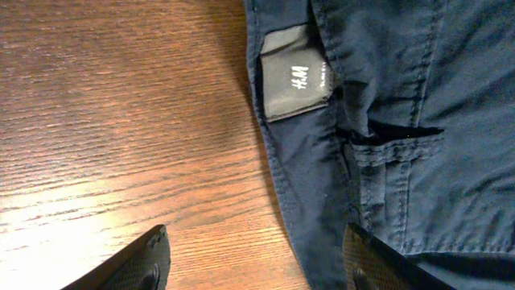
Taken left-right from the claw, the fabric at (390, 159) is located 70mm right.
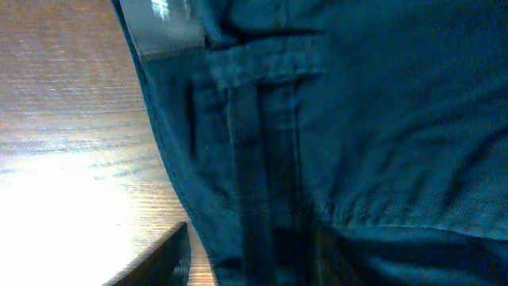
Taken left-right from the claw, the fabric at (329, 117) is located 38mm right.
